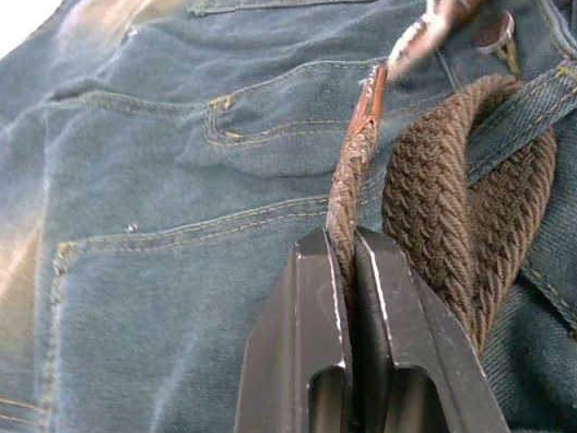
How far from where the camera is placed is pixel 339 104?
0.615 ft

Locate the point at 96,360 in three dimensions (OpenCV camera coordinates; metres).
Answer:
(-0.081, 0.060, 0.183)

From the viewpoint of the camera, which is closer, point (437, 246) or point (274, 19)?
point (437, 246)

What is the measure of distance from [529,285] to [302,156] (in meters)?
0.104

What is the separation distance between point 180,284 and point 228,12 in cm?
18.3

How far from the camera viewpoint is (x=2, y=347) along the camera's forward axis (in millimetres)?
215

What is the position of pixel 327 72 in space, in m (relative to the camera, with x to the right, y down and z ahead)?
(0.018, -0.067, 0.200)

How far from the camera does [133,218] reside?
0.704ft

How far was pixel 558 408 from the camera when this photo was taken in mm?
100

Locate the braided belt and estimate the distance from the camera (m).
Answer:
(437, 194), 0.100 m

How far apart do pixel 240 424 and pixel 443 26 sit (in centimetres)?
17.4

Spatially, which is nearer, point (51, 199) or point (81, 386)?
point (81, 386)

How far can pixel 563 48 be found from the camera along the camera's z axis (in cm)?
14.1

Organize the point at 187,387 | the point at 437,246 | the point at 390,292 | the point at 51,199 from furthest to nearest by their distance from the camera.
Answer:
the point at 51,199 > the point at 187,387 > the point at 437,246 > the point at 390,292

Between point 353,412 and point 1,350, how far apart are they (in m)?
0.212

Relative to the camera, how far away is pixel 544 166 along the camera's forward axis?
11.2 cm

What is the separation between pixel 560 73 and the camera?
12.8 cm

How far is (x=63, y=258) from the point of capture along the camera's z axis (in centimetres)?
22.2
